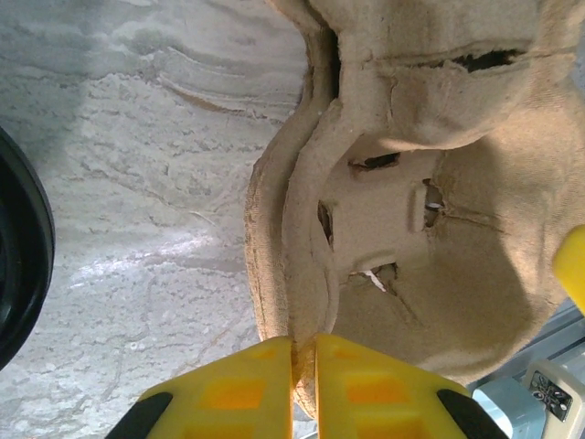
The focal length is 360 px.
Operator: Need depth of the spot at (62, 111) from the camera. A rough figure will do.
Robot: 4in
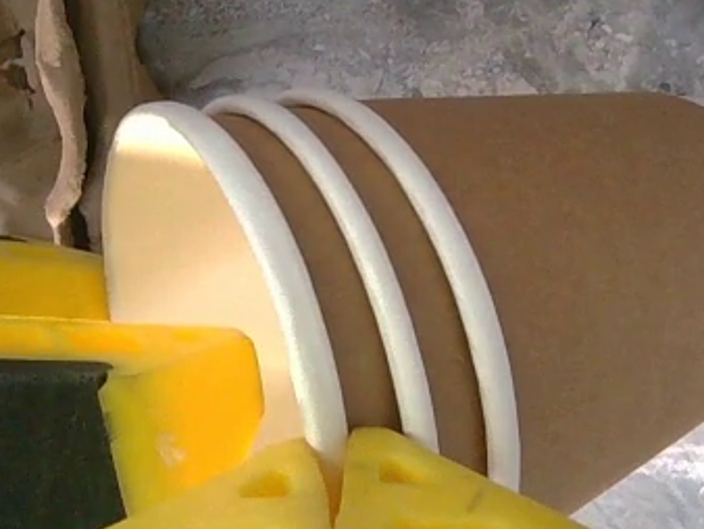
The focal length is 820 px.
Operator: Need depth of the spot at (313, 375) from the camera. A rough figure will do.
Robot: 3in
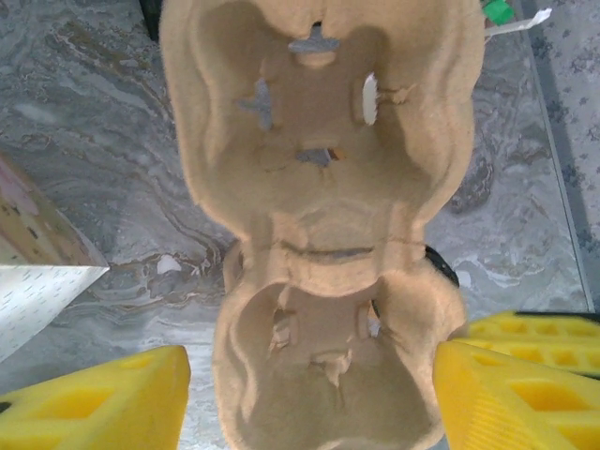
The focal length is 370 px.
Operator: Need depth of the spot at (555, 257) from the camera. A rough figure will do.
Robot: 22in
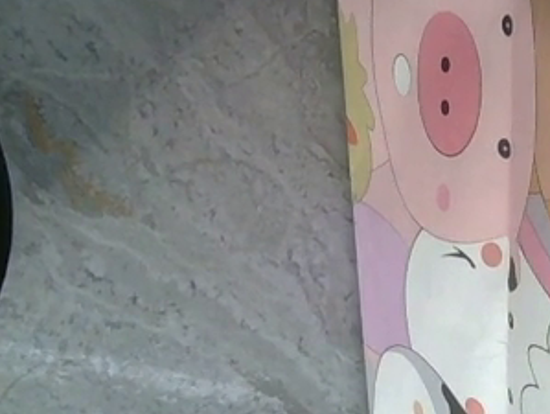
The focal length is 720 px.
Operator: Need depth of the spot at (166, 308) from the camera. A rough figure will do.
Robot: 7in
